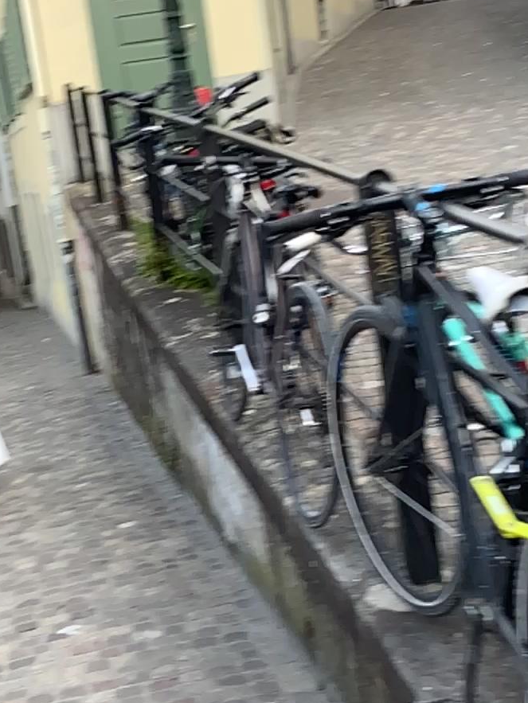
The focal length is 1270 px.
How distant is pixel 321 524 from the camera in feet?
11.4

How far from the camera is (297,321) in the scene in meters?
3.43

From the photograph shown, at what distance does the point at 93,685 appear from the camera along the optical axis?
13.5ft

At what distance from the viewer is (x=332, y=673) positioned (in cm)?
388

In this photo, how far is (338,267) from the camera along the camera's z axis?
2.94m

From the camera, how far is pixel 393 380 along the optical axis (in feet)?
8.81
